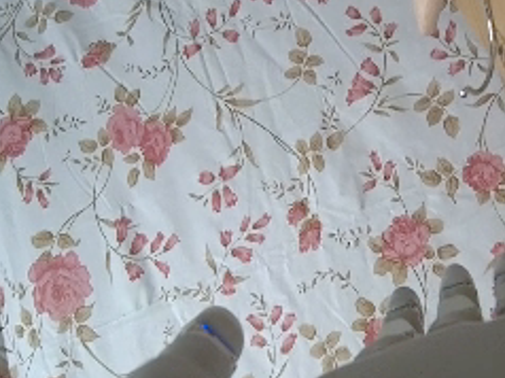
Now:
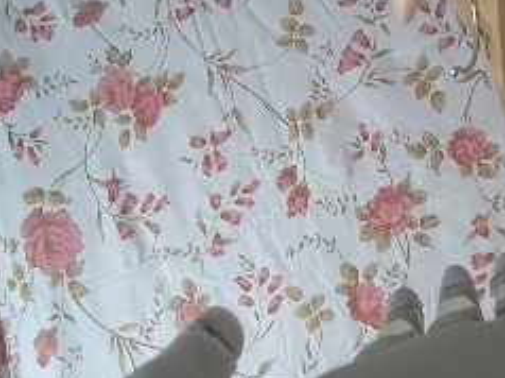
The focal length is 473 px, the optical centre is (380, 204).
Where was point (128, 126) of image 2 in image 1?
[137, 165]
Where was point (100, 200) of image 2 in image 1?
[109, 241]
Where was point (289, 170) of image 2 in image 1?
[300, 204]
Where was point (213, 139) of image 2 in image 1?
[222, 174]
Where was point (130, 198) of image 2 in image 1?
[139, 238]
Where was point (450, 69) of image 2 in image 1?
[462, 93]
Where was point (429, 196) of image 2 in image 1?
[446, 225]
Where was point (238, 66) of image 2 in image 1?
[246, 100]
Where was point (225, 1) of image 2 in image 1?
[233, 35]
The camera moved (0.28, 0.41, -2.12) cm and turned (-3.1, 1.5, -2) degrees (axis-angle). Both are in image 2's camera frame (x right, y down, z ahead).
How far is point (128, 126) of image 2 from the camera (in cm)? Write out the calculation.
Match in image 1: (137, 165)
Lens distortion: small, but non-square pixels can throw off triangulation
Estimated depth: about 62.8 cm
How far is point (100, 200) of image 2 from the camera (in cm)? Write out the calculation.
Match in image 1: (109, 241)
Lens distortion: small
With the camera's turn undone = (109, 241) rotated by (3.1, -1.5, 2) degrees = (92, 206)
Disparity in x = 92 - 100 = -8 px, too small to triangulate
Estimated depth: about 62.3 cm
